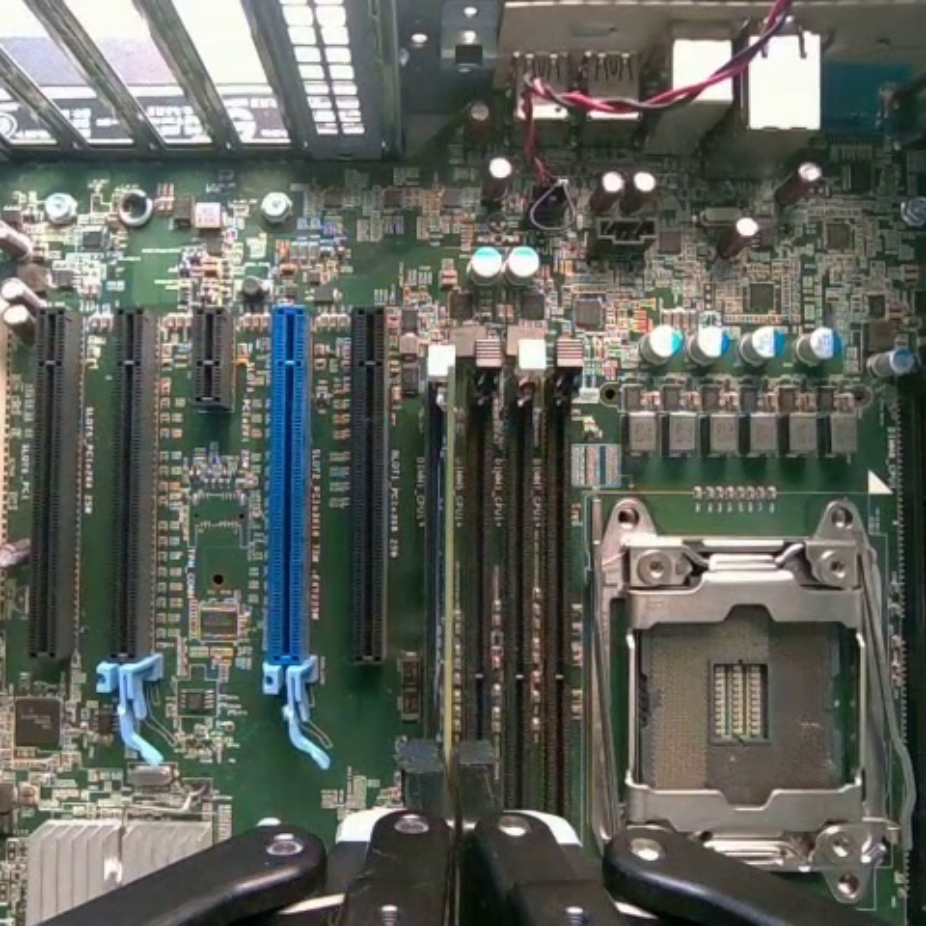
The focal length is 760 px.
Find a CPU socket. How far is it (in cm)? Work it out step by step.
Location: (751, 683)
Opposite edges: (629, 702), (866, 697)
Span in the image = sqrt((866 - 629)^2 + (702 - 697)^2) = 237 px
Actual span ≈ 6.1 cm
Depth = focal length * actual span / span in the image = 760 * 6.1 / 237 = 19.6 cm
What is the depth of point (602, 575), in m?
0.196
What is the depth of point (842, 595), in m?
0.192
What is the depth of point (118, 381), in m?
0.197
